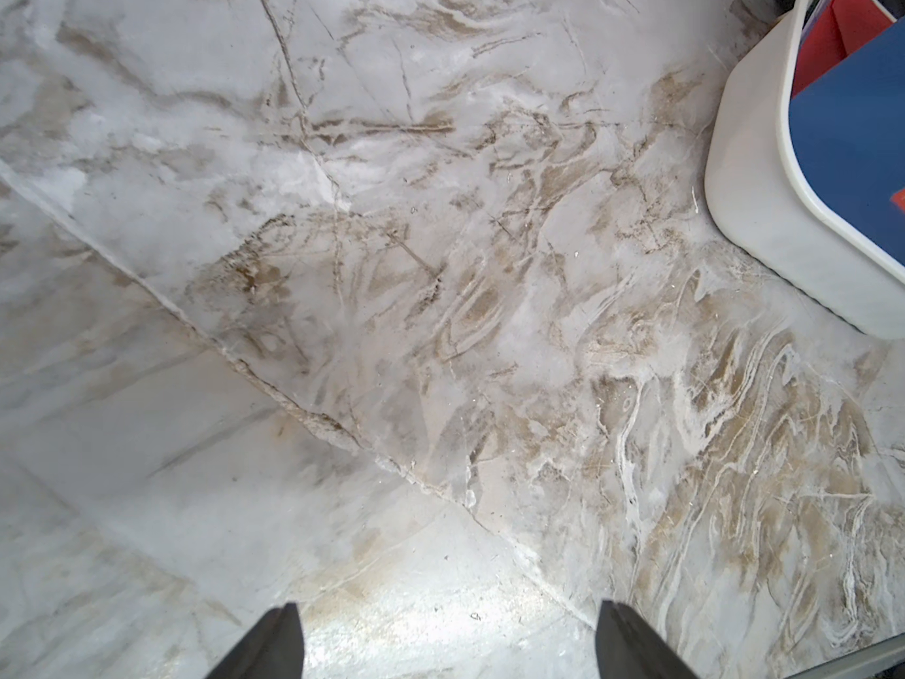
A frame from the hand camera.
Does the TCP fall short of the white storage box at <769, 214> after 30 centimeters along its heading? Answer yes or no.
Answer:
no
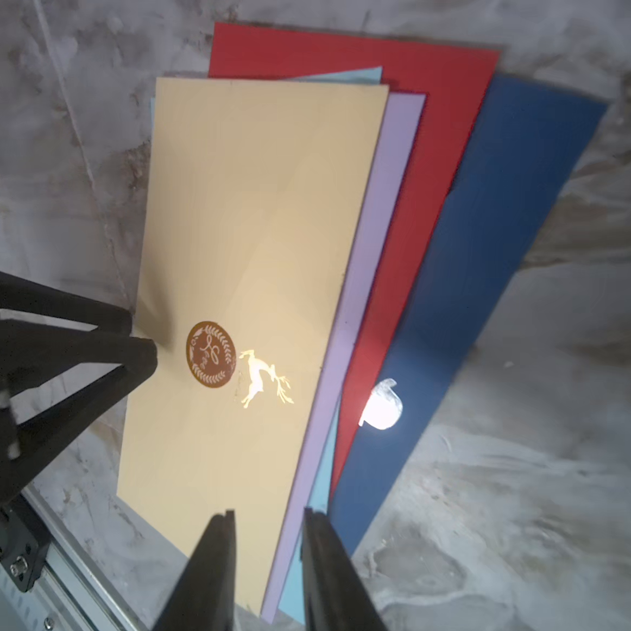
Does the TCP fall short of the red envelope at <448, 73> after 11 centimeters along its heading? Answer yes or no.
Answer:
no
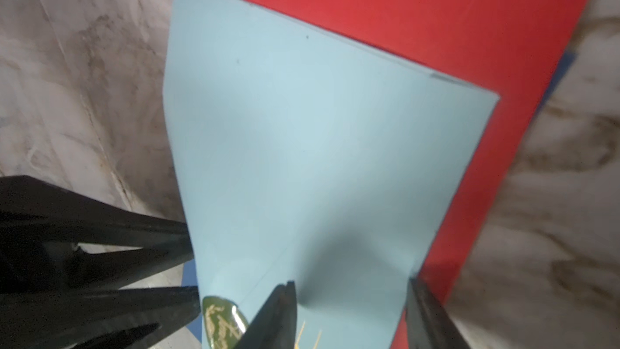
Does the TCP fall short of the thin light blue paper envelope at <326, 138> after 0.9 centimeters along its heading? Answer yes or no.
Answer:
yes
